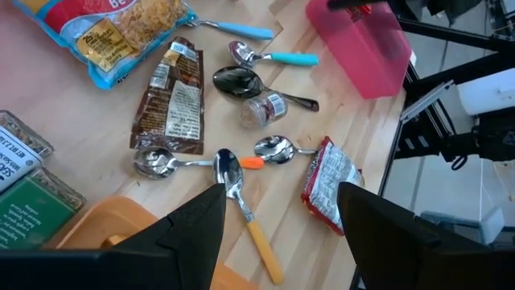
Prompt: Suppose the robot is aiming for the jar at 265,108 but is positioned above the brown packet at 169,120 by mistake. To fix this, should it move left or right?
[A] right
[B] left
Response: A

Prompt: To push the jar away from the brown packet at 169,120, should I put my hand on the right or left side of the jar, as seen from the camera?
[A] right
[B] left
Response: B

